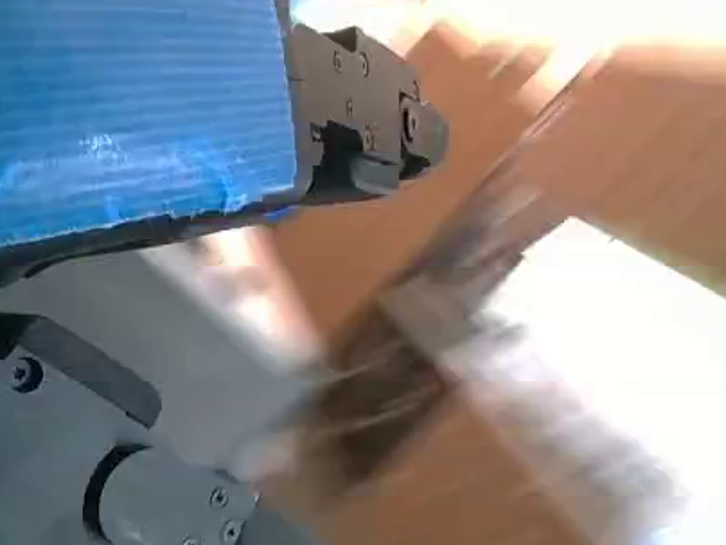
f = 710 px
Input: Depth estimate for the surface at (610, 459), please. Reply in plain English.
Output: The depth is 2.31 meters.
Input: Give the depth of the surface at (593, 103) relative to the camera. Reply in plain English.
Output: Depth: 3.15 meters.
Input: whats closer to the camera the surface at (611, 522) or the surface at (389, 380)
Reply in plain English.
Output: That's the surface at (611, 522).
